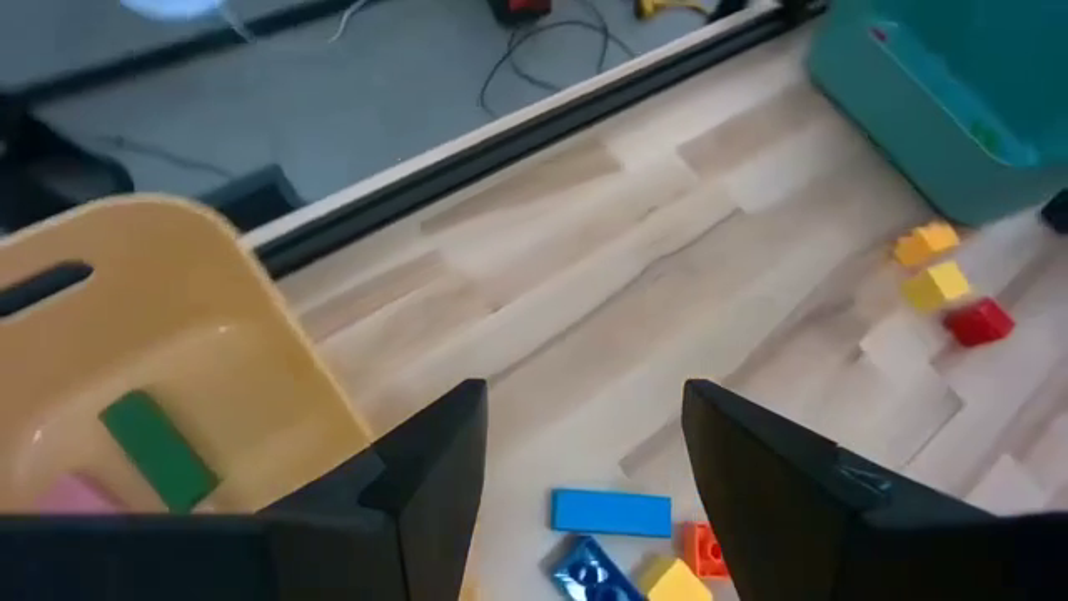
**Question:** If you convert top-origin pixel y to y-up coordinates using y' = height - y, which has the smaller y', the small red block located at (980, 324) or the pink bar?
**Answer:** the pink bar

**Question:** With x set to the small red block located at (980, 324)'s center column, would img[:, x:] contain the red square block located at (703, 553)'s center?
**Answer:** no

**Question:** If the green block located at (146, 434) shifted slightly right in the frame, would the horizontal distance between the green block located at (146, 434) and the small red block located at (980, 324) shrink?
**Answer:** yes

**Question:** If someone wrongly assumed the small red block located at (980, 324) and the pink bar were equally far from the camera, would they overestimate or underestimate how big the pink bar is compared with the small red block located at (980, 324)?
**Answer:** overestimate

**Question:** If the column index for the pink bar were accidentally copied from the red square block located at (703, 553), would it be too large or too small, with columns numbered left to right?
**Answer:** too large

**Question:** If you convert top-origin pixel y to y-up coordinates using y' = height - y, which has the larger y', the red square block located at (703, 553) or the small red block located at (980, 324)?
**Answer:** the small red block

